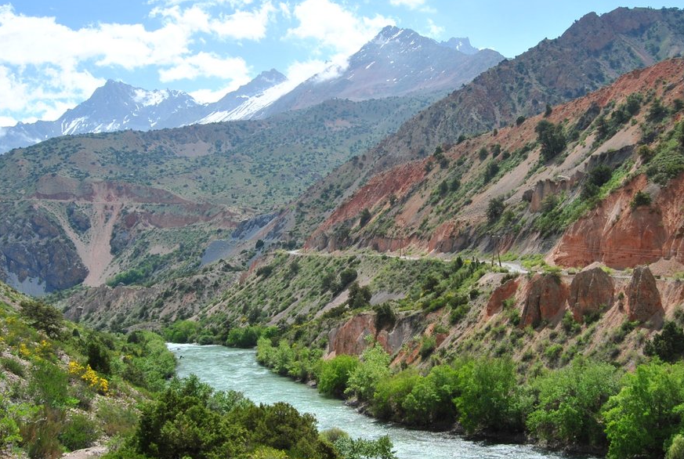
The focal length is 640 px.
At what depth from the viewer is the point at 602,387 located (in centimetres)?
3495

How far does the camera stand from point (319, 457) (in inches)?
1007

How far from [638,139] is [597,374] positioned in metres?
41.9

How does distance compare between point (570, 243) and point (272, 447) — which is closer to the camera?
point (272, 447)

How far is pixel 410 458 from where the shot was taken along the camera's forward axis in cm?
3534

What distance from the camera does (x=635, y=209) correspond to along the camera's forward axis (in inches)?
1992

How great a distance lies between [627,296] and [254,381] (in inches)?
1529

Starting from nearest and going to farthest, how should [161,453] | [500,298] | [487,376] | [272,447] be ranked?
[161,453]
[272,447]
[487,376]
[500,298]

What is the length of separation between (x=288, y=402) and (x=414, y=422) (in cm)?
1261

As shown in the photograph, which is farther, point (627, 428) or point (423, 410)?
point (423, 410)

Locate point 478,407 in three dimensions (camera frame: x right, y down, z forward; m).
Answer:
(8.58, 11.16, 40.29)

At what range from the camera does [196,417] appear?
20913 millimetres

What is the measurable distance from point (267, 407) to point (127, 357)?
27407 millimetres

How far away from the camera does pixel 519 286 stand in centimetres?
5075

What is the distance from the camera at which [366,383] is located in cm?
5203

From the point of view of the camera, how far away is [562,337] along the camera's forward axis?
141ft

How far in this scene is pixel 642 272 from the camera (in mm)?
39564

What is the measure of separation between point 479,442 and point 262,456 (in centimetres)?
2189

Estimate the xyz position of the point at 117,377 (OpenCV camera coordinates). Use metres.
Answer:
(-12.37, 8.12, 36.20)

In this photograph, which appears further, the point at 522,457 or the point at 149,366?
the point at 149,366

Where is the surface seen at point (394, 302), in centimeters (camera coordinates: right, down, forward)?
(600, 828, 7271)

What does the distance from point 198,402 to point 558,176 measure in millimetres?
61326

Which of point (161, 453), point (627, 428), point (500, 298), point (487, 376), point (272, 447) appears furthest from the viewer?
point (500, 298)
